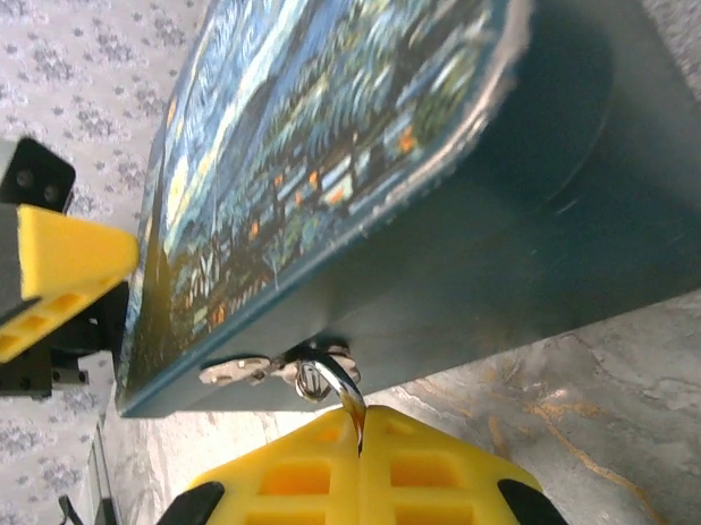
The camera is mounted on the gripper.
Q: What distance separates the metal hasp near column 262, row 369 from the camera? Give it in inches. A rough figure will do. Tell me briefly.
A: Estimated at 4 in.
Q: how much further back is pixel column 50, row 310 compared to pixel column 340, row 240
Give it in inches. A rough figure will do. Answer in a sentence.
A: My estimate is 4 in.
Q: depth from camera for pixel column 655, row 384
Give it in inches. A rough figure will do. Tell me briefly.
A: Roughly 3 in.
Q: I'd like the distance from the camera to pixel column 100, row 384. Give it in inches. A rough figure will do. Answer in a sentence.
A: It's 27 in away.
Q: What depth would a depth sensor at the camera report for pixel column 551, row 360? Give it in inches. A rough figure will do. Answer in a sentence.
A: Its depth is about 4 in.
